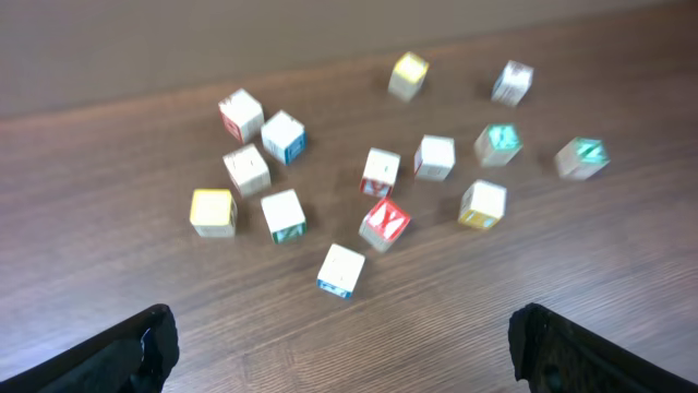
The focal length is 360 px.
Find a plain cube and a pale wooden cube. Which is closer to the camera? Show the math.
Plain cube: at (340, 271), depth ≈ 27.9 cm
Pale wooden cube: at (582, 157), depth ≈ 35.8 cm
Compare the depths: 27.9 < 35.8
Closer: plain cube
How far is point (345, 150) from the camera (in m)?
0.369
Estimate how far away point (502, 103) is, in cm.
42.4
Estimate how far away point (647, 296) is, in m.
0.326
